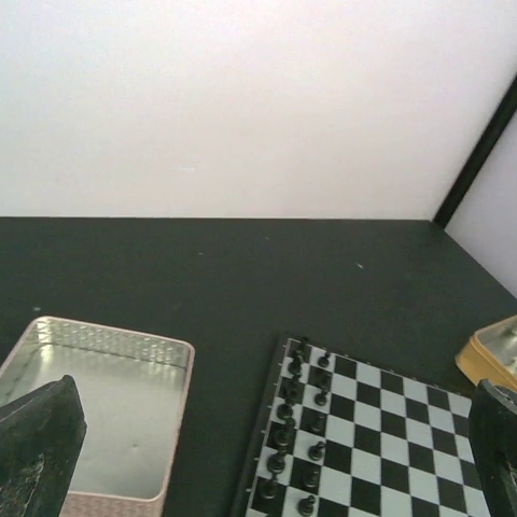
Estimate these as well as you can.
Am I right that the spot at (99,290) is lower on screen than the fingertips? No.
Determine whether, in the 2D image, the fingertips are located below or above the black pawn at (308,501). Above.
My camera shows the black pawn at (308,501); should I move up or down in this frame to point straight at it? Down.
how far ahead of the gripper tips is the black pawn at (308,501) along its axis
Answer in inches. 7.3 in.
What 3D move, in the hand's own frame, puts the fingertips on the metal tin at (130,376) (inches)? Left: 6.6 in, down: 9.8 in, forward: 11.7 in.
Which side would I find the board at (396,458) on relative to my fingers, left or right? Right.
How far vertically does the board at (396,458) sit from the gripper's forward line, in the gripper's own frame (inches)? Down: 12.7 in.
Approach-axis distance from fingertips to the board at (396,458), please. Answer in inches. 9.9 in.
